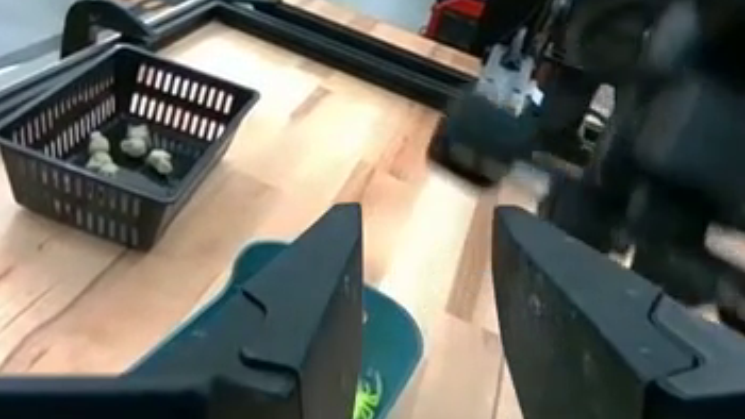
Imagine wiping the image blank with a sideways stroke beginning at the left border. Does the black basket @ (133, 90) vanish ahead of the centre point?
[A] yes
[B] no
[A]
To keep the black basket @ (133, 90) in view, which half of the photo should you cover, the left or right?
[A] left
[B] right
[B]
